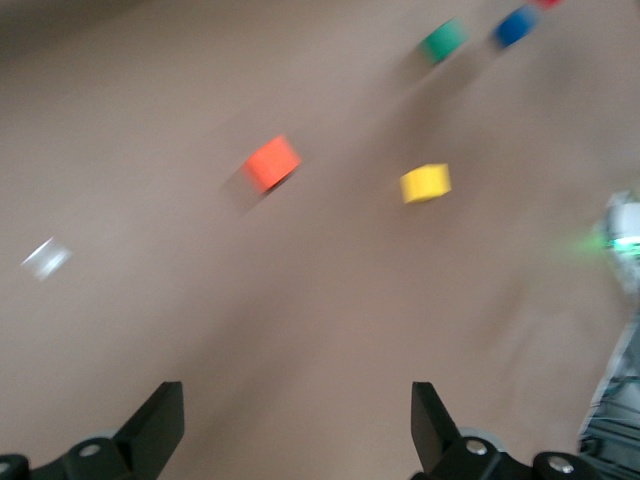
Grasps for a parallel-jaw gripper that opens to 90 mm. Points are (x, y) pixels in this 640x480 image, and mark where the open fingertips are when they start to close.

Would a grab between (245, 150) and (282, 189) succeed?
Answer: Yes

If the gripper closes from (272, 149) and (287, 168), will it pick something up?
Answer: No

